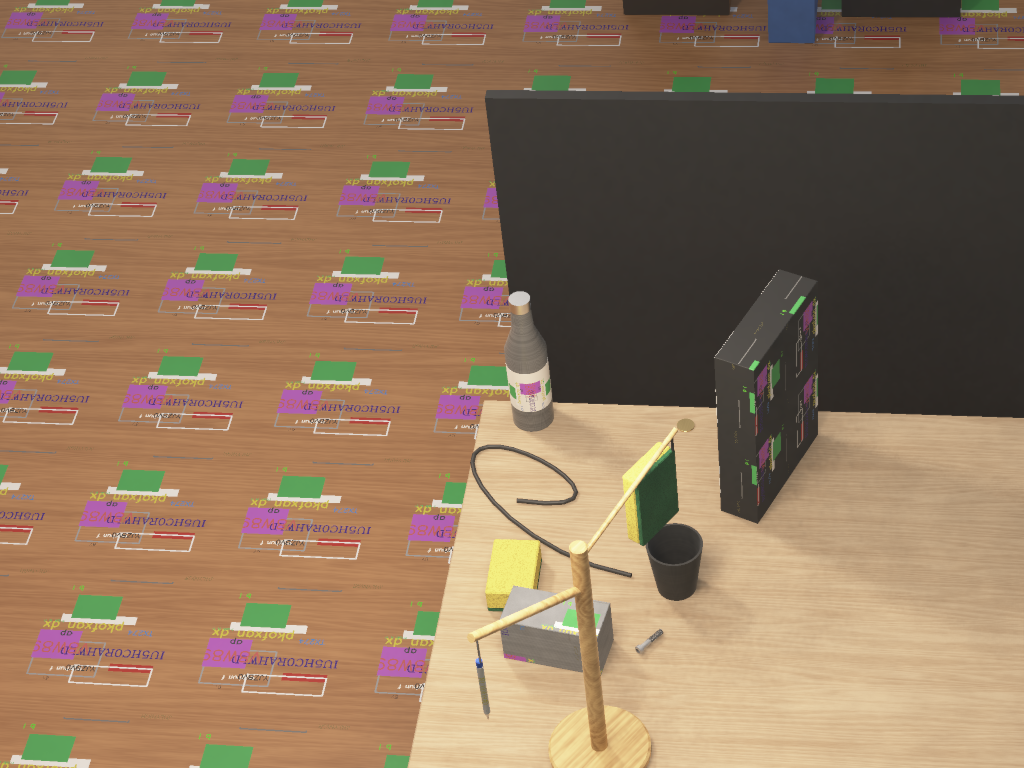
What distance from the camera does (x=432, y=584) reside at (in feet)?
13.376

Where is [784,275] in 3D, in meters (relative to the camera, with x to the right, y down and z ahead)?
(0.363, -0.144, 3.080)

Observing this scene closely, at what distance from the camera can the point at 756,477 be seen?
3094 mm

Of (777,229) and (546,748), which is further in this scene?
(777,229)

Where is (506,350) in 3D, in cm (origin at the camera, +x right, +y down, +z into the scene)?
(-0.8, -4.7, 324.1)

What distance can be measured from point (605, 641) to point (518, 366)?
44.9 cm

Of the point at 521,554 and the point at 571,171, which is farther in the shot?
the point at 571,171

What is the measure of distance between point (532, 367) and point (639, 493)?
577mm

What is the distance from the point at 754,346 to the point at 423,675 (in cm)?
118.4

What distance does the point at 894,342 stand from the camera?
3592 millimetres

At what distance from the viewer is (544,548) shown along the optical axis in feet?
10.375

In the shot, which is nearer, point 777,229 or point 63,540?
point 777,229

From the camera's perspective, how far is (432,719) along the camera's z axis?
2.969 metres

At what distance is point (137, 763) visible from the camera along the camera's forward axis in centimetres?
385.3

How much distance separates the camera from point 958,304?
11.545 ft

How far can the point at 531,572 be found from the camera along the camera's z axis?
3.081m

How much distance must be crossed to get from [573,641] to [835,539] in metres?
0.412
